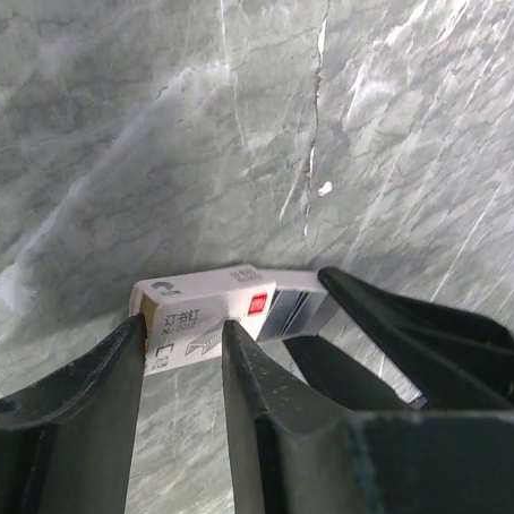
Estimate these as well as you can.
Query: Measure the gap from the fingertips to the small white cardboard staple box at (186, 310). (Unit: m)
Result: 0.007 metres.
